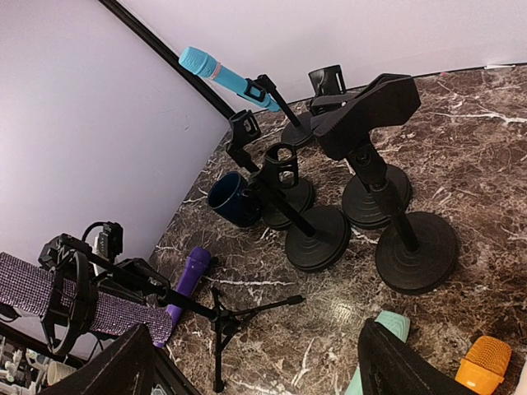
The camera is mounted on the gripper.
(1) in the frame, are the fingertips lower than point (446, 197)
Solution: Yes.
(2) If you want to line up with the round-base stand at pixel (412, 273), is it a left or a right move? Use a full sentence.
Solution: With the gripper as reference, the round-base stand at pixel (412, 273) sits to the right.
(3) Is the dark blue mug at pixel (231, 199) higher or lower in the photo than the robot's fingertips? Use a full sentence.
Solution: In the photo, the dark blue mug at pixel (231, 199) appears higher than the robot's fingertips.
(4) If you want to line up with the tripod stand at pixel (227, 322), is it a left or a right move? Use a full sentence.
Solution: With the gripper as reference, the tripod stand at pixel (227, 322) sits to the left.
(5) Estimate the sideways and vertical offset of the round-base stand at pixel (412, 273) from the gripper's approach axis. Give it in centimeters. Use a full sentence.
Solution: The alignment correction needed for the round-base stand at pixel (412, 273) in the end effector's frame is 18.1 cm to the right and 11.5 cm down.
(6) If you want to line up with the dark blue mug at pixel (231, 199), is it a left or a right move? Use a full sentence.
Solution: With the gripper as reference, the dark blue mug at pixel (231, 199) sits to the left.
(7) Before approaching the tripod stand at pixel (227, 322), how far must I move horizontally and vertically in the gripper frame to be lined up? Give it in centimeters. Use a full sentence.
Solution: To center the tripod stand at pixel (227, 322) on the tool axis, the gripper moves 4.5 cm to the left and 26.4 cm down.
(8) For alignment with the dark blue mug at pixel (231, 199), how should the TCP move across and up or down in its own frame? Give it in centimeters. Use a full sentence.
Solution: The sideways and vertical offset from the gripper's axis to the dark blue mug at pixel (231, 199) is 4.6 cm to the left and 13.5 cm down.
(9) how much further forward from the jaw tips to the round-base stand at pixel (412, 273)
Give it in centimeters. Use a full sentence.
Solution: The forward offset of the round-base stand at pixel (412, 273) from the gripper's fingertips along the approach axis is 15.8 cm.
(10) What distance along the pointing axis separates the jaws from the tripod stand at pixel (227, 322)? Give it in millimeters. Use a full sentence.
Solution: Ignoring sideways offset, the tripod stand at pixel (227, 322) is ahead of the fingertips along the gripper's axis by 223 mm.
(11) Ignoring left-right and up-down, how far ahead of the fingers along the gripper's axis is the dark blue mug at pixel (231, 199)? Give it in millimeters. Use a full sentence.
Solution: The approach-axis offset between the TCP and the dark blue mug at pixel (231, 199) is 398 mm.
